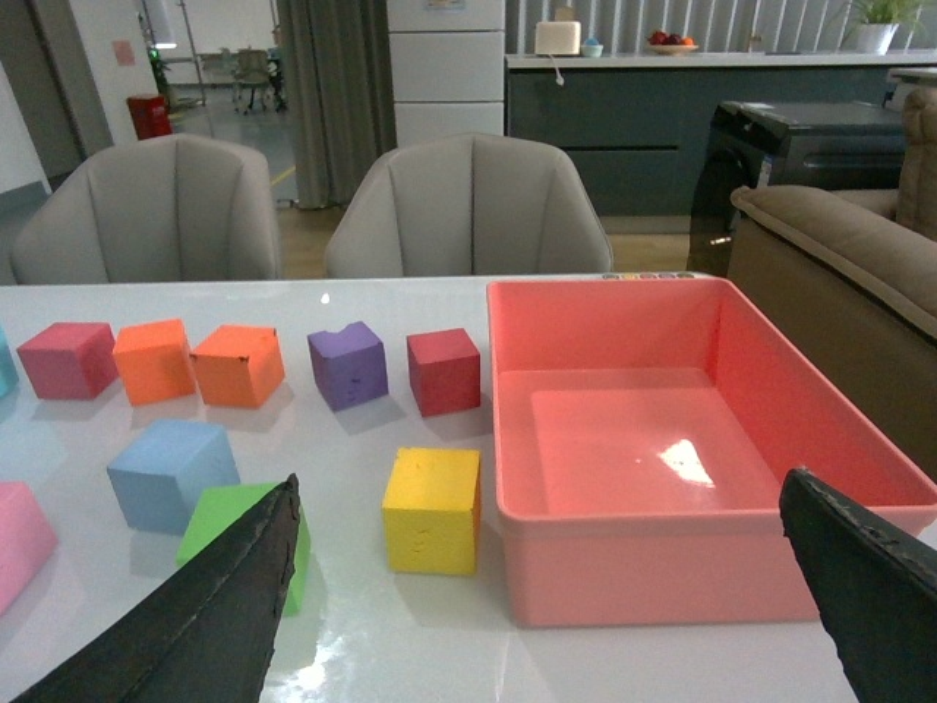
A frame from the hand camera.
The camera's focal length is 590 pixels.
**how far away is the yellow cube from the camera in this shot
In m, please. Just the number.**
0.373

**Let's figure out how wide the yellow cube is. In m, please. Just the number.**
0.062

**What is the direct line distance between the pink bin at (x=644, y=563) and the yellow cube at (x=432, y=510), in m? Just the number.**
0.132

